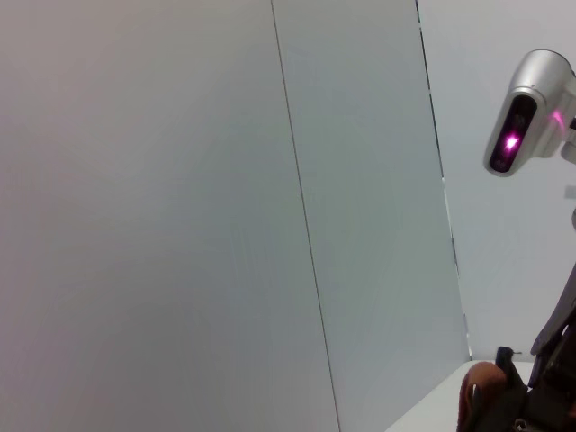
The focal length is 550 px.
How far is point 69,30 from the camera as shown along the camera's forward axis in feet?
1.489

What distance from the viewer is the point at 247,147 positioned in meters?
0.597

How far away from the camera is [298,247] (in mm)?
649

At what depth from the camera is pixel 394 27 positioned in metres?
0.852

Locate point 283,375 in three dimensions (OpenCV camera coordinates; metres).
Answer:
(0.001, 0.176, 0.614)

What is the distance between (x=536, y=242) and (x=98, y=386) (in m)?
0.690

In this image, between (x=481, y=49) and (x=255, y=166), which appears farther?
(x=481, y=49)

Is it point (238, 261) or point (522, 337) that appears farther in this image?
point (522, 337)

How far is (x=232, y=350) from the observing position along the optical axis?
56.1cm

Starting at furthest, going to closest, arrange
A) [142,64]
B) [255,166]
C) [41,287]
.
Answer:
[255,166] → [142,64] → [41,287]

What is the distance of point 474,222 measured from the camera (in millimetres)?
918

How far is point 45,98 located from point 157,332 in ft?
0.719

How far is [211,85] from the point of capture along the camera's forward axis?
1.850ft

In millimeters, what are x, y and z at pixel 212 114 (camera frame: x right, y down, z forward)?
(-71, -106, 562)

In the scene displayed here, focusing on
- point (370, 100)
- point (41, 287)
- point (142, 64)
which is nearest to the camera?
point (41, 287)

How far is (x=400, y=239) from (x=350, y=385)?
23.5cm

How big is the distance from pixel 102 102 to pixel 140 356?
0.730ft

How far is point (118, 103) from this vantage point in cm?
48.2

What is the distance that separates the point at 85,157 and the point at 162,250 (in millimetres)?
108

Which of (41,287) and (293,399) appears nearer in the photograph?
(41,287)

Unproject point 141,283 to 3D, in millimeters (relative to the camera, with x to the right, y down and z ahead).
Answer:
(-124, 58, 487)

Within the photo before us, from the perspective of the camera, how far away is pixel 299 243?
651 millimetres

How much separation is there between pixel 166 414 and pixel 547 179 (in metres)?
0.652
